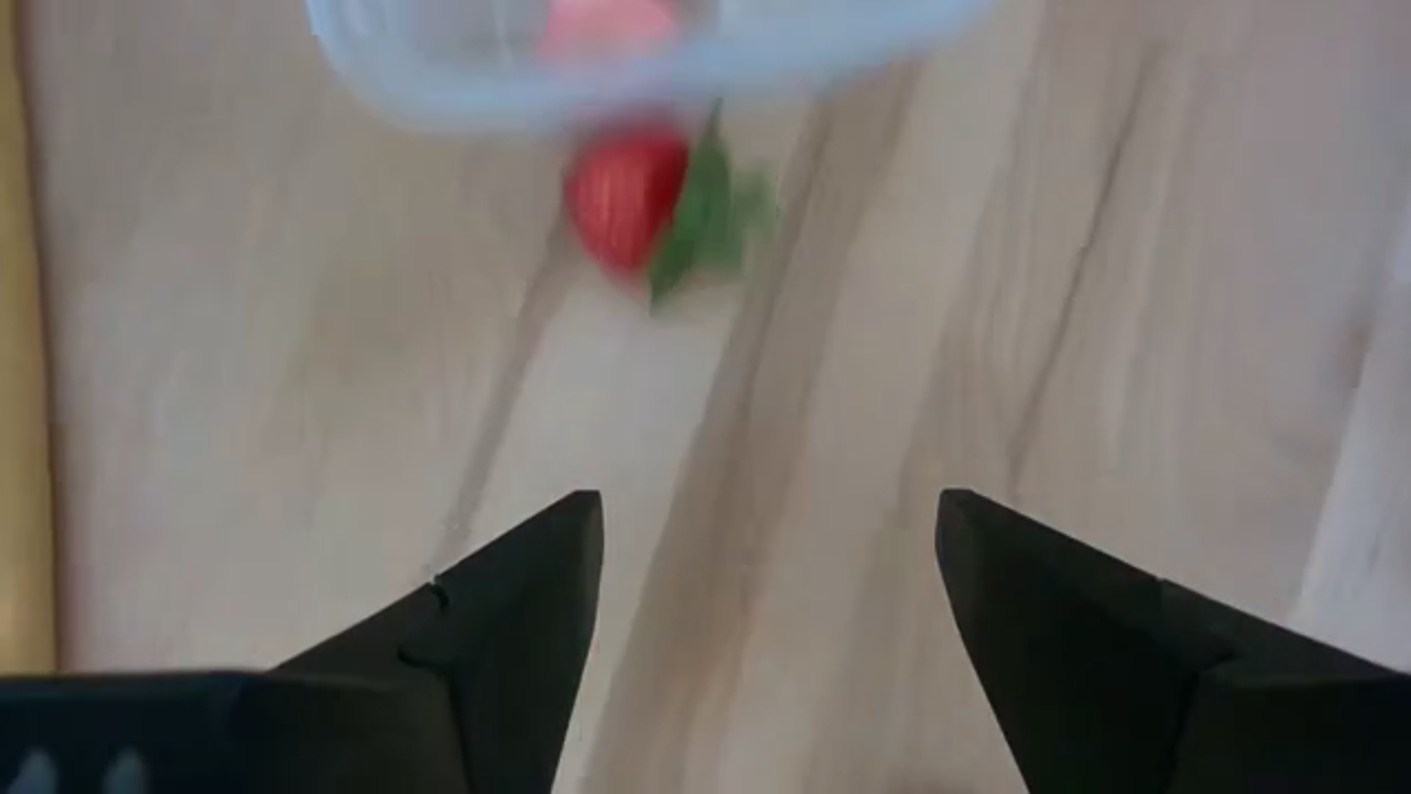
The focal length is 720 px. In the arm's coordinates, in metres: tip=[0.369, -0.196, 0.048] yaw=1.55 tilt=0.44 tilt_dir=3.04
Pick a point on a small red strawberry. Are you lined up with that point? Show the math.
Small red strawberry: at (629, 197)
Going straight down, the gripper lands at: (748, 510)
Error right in the picture ≈ -0.025 m
Error up in the picture ≈ 0.065 m
Picture right, in the arm's axes = (cos(yaw), sin(yaw)) = (cos(1.55), sin(1.55)) = (0.021, 1.000)
Picture up, in the arm's axes = (-sin(yaw), cos(yaw)) = (-1.000, 0.021)
Move = error right × picture right + error up × picture up = -0.025 × (0.021, 1.000) + 0.065 × (-1.000, 0.021) = (-0.066, -0.024) m
Target = tip + move = (0.369, -0.196) + (-0.066, -0.024) = (0.303, -0.220) m
Length of the move = √((-0.066)² + (-0.024)²) = 0.070 m
Lined up (within 0.02 m)? 0.070 ≥ 0.02, so no
